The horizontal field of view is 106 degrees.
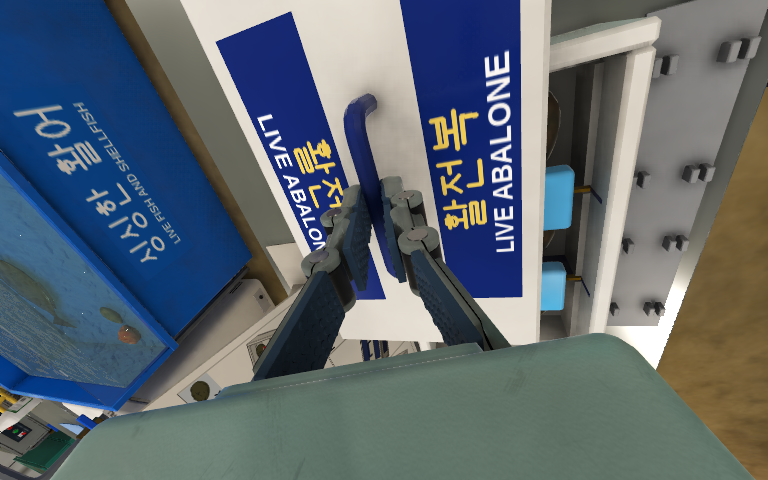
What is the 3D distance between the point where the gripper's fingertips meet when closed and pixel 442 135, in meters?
0.06

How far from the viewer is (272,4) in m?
0.16

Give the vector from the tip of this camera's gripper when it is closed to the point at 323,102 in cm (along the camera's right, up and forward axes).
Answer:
(-3.4, 7.1, 1.5)

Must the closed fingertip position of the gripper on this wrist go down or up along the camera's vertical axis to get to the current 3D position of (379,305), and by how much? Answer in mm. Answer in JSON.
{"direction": "down", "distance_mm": 79}

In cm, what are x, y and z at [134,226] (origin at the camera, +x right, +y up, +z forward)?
(-98.0, 5.3, 113.9)

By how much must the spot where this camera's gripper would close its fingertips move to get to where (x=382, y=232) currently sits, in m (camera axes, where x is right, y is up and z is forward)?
(0.004, -0.012, 0.012)

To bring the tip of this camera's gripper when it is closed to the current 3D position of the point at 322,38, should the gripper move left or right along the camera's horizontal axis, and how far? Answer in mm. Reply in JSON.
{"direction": "left", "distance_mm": 31}

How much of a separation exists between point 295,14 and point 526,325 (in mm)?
277

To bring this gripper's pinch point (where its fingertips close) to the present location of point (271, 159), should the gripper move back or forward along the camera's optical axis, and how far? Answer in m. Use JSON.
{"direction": "forward", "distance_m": 0.047}

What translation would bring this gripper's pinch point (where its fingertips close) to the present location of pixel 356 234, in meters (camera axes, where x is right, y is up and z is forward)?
(-0.008, -0.014, -0.035)

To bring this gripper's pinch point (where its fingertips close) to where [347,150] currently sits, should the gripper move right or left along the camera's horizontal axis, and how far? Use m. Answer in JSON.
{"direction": "left", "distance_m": 0.021}

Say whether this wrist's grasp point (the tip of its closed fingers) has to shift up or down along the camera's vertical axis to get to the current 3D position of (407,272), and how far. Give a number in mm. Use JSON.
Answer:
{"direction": "down", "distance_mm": 30}

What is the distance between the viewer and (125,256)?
1.10 meters

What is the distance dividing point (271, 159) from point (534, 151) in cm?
17.9

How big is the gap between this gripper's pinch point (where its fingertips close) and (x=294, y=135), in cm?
8.7

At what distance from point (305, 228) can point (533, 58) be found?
19.2 centimetres

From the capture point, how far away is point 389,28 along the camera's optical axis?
155mm

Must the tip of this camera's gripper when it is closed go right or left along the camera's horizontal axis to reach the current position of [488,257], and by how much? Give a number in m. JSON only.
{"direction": "right", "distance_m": 0.084}

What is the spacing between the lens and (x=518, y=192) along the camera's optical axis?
0.19 m

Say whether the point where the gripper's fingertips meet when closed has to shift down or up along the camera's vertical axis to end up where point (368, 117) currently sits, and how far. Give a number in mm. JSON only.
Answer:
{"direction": "up", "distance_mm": 61}
